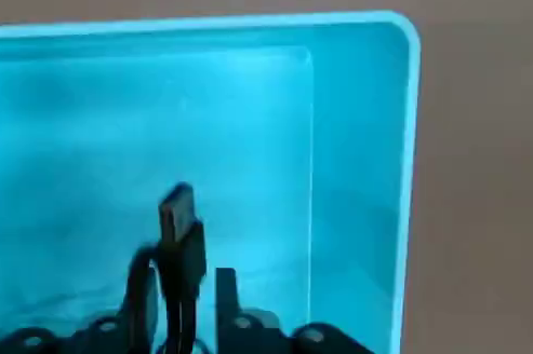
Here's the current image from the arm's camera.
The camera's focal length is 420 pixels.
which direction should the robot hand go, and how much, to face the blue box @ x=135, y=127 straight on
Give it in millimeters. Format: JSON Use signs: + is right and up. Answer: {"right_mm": -37, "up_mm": 50}
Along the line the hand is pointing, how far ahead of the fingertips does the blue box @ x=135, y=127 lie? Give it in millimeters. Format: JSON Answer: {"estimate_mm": 102}
